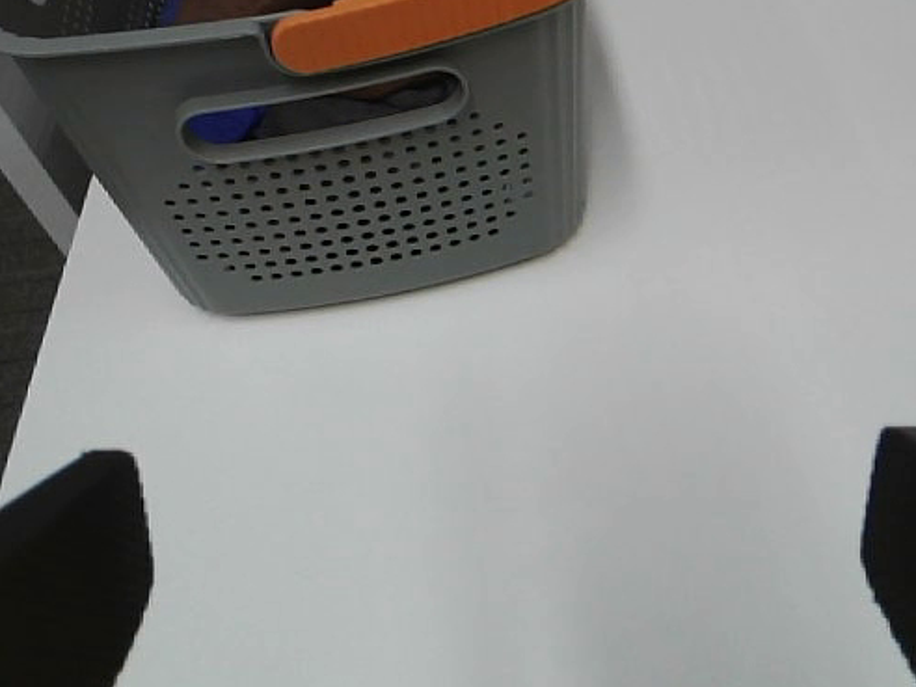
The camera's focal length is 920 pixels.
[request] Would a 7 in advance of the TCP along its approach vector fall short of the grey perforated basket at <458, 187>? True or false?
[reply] True
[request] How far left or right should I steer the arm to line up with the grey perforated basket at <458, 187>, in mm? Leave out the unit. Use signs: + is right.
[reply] -15
